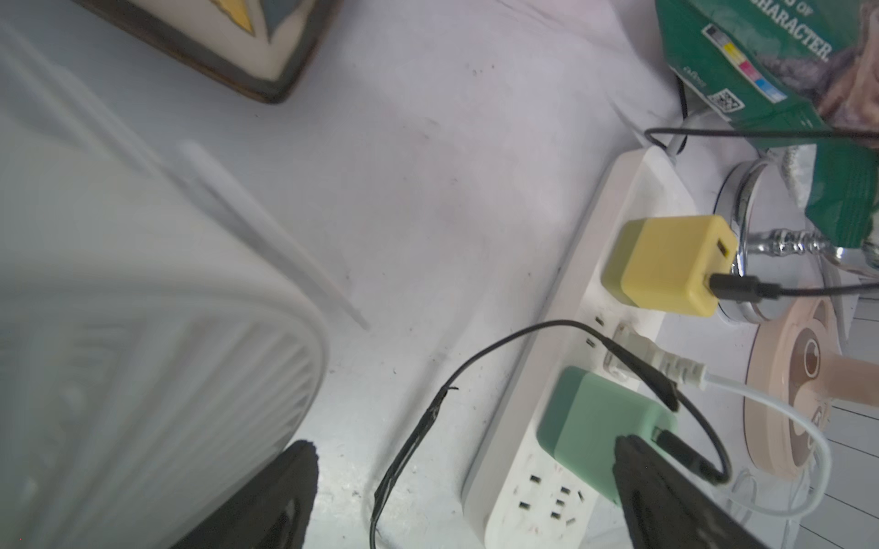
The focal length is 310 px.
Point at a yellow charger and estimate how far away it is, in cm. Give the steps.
Position in the image: (666, 254)
Endpoints: (662, 310), (676, 217)
Span in pixels = sqrt((676 - 662)^2 + (310 - 217)^2) = 94 px
Actual span ≈ 4.2 cm
Distance from the camera = focal length * actual span / span in pixels = 310 * 4.2 / 94 = 13.9 cm
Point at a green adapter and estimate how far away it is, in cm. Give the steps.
Position in the image: (593, 412)
Endpoints: (568, 469), (628, 388)
Span in pixels = sqrt((628 - 568)^2 + (469 - 388)^2) = 101 px
Actual span ≈ 4.2 cm
Distance from the camera = focal length * actual span / span in pixels = 310 * 4.2 / 101 = 12.9 cm
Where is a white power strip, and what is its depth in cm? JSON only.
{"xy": [529, 504], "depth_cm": 15.3}
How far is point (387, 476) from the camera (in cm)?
14.6
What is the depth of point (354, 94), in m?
0.13
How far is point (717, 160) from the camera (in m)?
0.27
